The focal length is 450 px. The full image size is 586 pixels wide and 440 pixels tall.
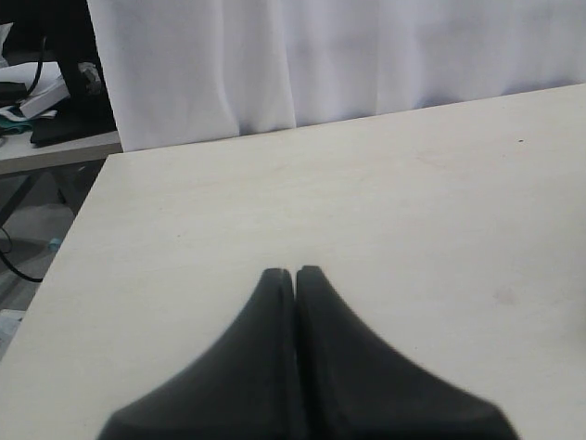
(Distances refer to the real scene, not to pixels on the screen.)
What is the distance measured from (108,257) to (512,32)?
61.1 centimetres

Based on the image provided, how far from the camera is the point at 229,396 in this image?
62mm

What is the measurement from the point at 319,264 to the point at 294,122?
12.14 inches

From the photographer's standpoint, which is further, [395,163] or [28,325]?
[395,163]

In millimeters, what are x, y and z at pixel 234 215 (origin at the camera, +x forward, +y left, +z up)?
(508, 66, 5)

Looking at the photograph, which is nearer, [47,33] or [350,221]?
[350,221]

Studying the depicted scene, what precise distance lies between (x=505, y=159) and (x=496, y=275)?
211 mm

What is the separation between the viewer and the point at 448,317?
357 mm

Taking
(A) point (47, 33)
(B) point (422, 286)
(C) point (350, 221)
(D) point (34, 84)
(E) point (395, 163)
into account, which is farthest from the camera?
(D) point (34, 84)

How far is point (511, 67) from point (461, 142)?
186 millimetres

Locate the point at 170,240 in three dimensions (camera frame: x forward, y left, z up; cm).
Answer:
(48.2, 12.9, -2.2)

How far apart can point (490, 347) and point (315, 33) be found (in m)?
0.449

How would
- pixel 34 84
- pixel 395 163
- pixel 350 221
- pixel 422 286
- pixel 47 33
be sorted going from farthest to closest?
1. pixel 34 84
2. pixel 47 33
3. pixel 395 163
4. pixel 350 221
5. pixel 422 286

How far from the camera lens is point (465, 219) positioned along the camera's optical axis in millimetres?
457

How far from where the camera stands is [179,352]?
358 mm

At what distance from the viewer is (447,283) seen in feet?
1.270

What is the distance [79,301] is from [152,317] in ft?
0.264

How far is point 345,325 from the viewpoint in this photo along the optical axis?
0.085m

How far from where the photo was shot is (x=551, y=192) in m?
0.479

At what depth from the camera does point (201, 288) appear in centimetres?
41.5

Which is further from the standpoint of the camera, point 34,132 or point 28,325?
point 34,132

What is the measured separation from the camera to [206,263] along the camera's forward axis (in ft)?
1.458

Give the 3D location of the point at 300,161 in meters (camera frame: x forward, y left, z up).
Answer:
(0.595, -0.010, 0.076)
